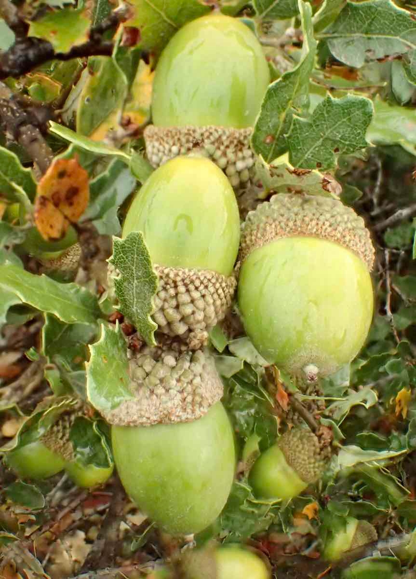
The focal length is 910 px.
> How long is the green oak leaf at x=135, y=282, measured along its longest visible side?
0.6 inches
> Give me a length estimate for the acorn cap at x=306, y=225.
0.7 inches
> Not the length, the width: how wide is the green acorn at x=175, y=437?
0.7 inches
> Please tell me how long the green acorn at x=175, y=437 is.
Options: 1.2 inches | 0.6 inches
1.2 inches
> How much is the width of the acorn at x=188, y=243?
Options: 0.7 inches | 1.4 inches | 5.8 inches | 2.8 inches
0.7 inches
